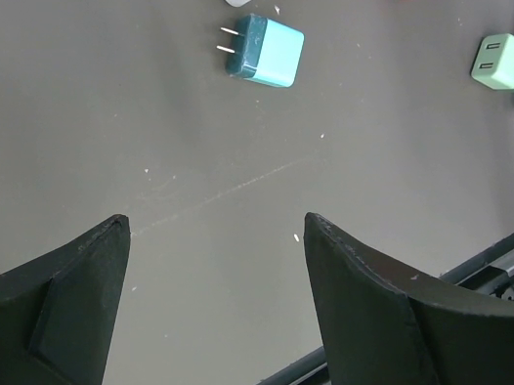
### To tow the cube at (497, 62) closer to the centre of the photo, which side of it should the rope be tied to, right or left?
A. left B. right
A

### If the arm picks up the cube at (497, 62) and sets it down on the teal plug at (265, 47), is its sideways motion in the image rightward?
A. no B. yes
A

